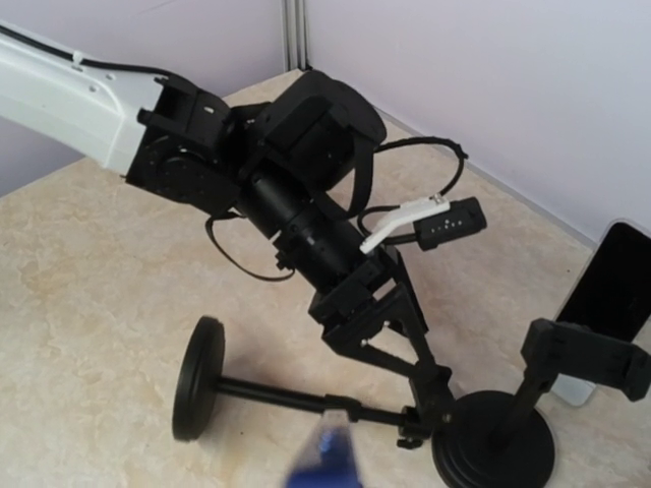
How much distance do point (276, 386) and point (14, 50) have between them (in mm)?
349

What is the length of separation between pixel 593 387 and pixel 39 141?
2.716 ft

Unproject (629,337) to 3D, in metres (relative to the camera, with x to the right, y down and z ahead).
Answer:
(0.275, 0.083, 0.418)

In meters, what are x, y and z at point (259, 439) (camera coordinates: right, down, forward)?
(-0.056, 0.179, 0.456)

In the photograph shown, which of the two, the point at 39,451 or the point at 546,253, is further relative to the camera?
the point at 546,253

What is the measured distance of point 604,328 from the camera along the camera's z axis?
433 mm

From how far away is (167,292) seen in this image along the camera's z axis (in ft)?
1.90

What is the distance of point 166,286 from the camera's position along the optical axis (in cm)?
58.7

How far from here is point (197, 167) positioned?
0.34 m

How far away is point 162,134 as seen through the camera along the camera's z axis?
322mm

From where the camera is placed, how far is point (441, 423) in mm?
440

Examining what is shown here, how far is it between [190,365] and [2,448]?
238 mm

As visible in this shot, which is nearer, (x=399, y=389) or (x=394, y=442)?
(x=394, y=442)

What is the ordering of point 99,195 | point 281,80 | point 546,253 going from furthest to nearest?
point 281,80
point 99,195
point 546,253

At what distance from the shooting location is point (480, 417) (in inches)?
17.79

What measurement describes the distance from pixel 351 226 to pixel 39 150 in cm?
61.3

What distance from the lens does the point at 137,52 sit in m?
0.78

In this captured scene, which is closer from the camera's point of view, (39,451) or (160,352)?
(39,451)

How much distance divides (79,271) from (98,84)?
13.94 inches

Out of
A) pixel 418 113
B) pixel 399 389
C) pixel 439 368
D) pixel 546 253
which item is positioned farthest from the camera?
pixel 418 113

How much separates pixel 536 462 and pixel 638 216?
340 millimetres

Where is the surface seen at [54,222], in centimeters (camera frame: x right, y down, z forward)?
(-36.7, -3.1, 66.9)

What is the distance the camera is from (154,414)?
0.47m
